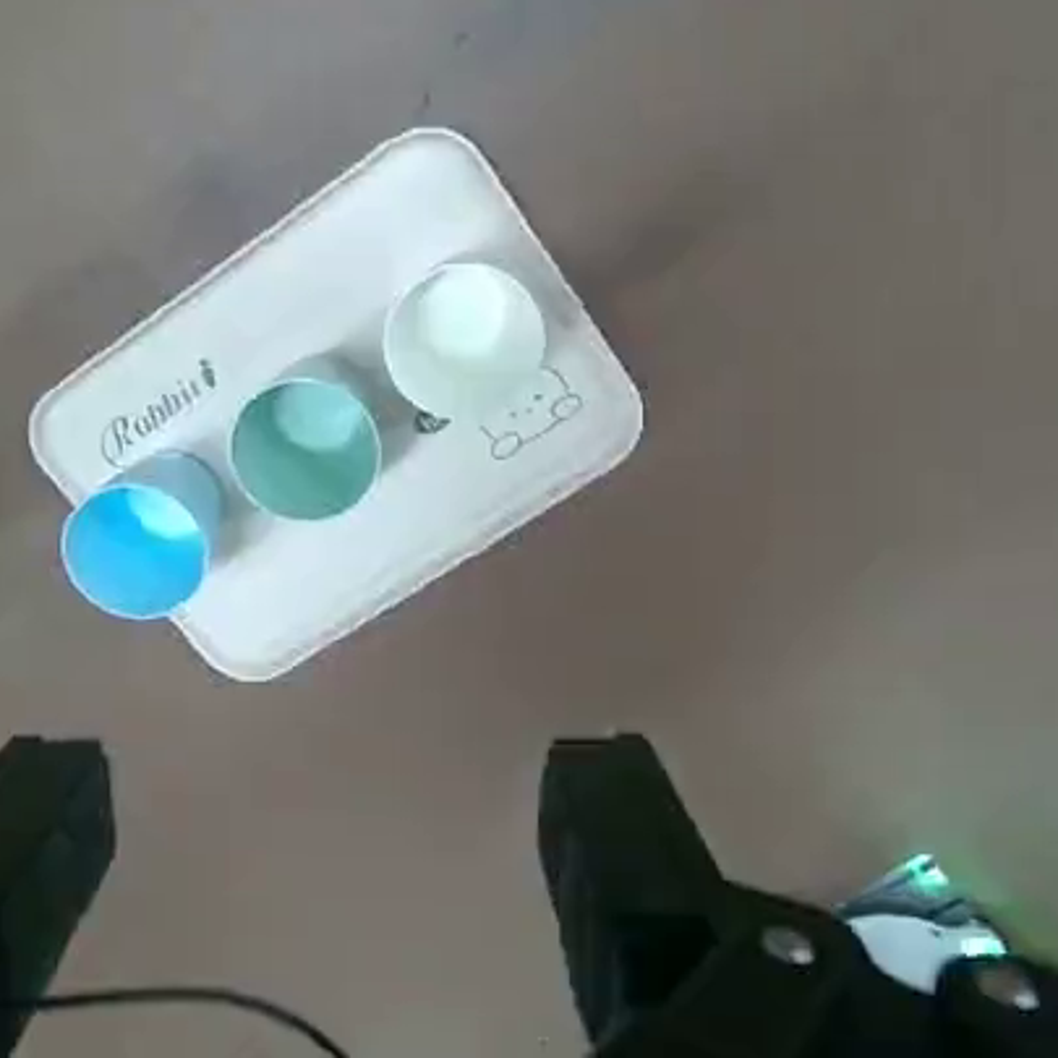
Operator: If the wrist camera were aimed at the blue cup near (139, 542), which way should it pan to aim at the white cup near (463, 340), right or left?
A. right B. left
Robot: A. right
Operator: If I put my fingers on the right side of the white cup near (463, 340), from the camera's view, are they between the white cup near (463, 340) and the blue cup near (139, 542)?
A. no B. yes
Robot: A. no
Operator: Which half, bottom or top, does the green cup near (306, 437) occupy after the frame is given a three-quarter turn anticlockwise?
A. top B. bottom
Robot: A. top
